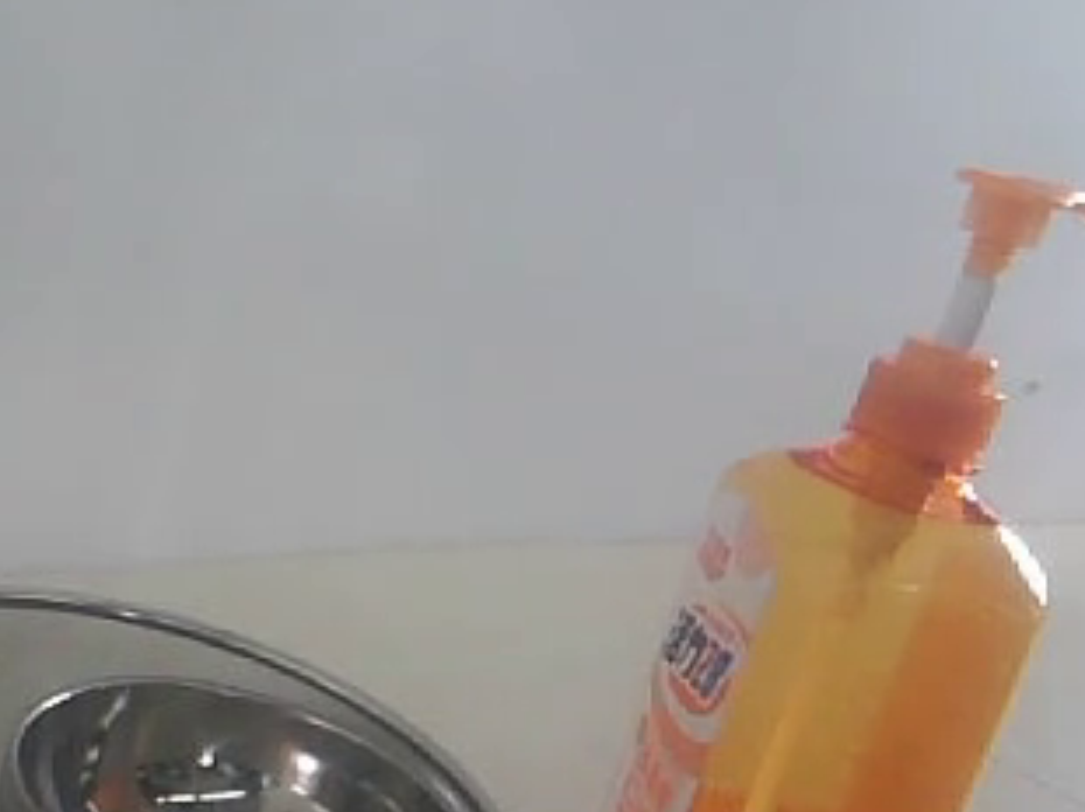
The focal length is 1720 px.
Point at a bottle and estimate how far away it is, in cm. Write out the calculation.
Position in the image: (859, 614)
Edges: (675, 614), (996, 727)
Apparent size = sqrt((996 - 675)^2 + (727 - 614)^2) = 340 px
Actual size: about 9.1 cm
Distance = focal length * actual size / apparent size = 1720 * 9.1 / 340 = 46.0 cm
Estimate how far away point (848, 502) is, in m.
0.435
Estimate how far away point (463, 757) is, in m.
0.717
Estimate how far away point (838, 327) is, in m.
1.138
